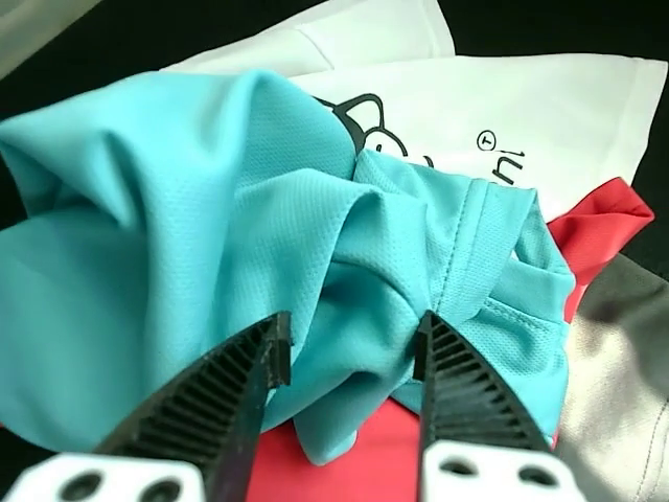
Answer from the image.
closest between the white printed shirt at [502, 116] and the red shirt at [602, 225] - The red shirt
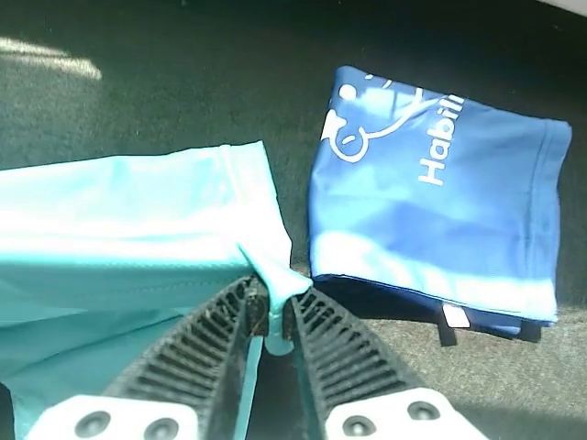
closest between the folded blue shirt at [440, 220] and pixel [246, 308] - Pixel [246, 308]
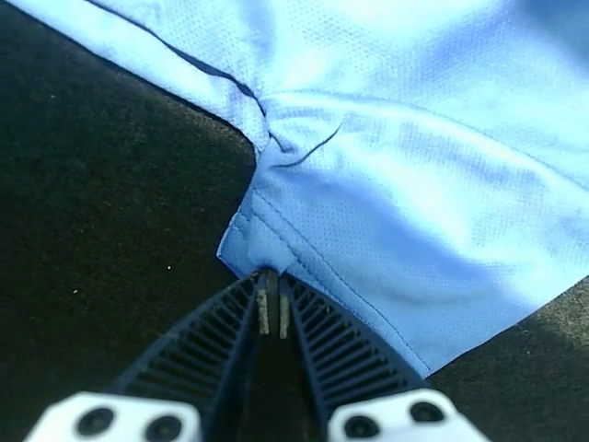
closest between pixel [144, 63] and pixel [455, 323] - Pixel [144, 63]
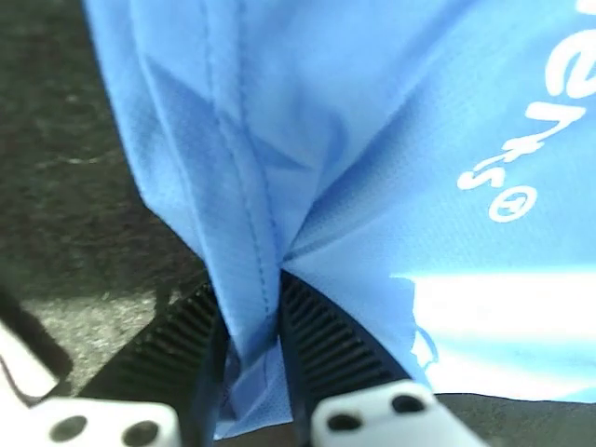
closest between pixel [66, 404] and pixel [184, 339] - Pixel [66, 404]
